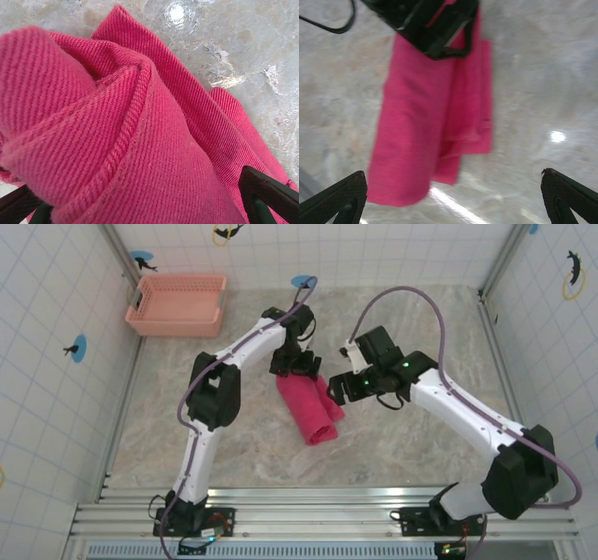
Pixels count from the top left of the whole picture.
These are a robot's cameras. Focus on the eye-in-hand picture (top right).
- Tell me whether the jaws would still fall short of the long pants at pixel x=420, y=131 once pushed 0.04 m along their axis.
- yes
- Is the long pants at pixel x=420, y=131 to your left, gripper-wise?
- yes
